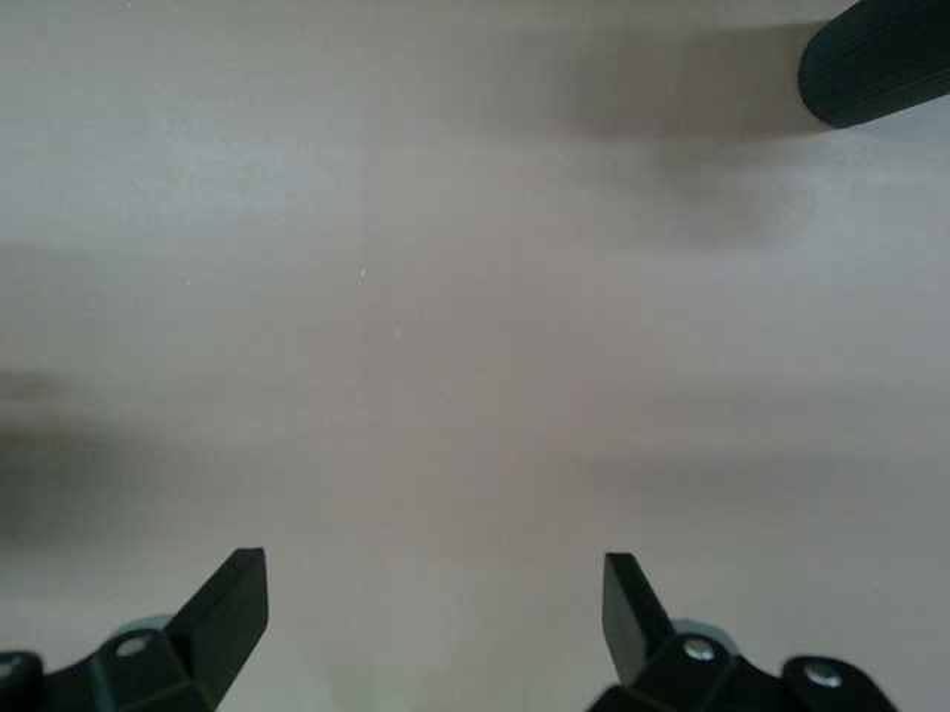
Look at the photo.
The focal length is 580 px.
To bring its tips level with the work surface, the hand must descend 419 mm.
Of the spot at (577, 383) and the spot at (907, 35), the spot at (907, 35) is higher.
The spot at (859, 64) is 96 mm above the work surface.
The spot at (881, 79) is 112 mm above the work surface.
